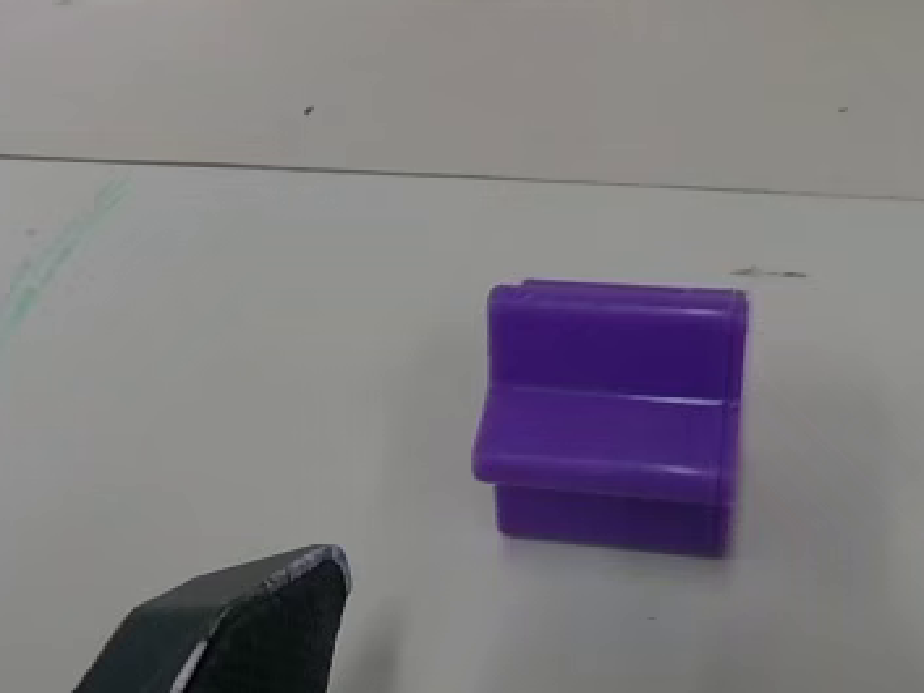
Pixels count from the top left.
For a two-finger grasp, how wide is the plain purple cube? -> 1.2 inches.
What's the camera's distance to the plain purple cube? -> 4.8 inches.
